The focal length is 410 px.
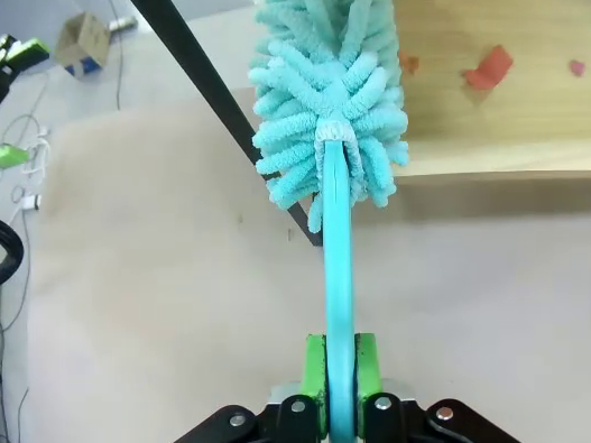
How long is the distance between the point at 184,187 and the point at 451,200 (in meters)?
0.297

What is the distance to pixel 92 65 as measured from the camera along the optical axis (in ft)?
5.727

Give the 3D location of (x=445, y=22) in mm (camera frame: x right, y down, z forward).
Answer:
(113, -155, 271)

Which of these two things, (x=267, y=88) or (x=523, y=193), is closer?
(x=267, y=88)

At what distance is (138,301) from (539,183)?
465 mm

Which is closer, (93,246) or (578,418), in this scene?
(578,418)

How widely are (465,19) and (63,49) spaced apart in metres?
1.970

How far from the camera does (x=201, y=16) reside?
1.748 metres

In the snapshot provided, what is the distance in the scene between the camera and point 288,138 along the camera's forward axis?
0.134 metres

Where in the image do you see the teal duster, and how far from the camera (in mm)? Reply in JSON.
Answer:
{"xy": [328, 85], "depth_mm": 127}

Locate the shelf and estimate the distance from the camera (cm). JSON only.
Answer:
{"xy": [544, 120], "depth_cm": 23.4}

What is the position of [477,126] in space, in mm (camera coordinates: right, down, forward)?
(119, -64, 243)

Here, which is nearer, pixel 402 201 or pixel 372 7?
pixel 372 7

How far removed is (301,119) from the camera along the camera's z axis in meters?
0.130

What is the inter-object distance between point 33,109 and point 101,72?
0.494 m

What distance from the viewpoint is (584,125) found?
227mm

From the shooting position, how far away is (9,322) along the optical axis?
4.984ft

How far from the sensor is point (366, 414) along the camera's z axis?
0.321ft

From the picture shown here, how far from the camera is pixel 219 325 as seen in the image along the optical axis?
0.407m
